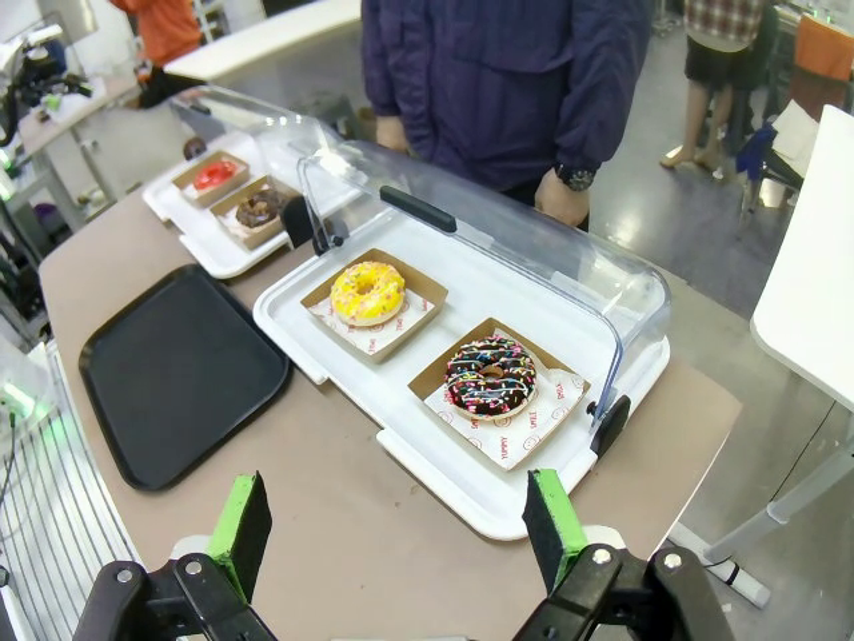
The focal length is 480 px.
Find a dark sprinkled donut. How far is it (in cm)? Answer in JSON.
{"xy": [490, 377], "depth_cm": 47.8}
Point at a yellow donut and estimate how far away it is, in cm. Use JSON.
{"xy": [368, 293], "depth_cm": 58.5}
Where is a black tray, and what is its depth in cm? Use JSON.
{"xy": [179, 370], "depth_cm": 59.0}
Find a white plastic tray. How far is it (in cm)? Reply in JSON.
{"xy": [485, 493], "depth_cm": 43.2}
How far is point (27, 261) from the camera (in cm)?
165.0
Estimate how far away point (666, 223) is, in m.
2.00
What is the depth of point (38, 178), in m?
1.21
